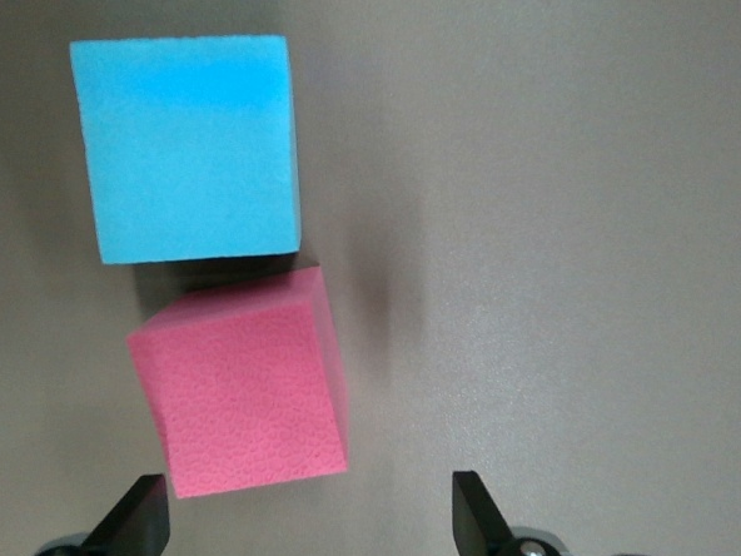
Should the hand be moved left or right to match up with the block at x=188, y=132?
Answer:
left
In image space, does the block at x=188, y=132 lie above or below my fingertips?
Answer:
above
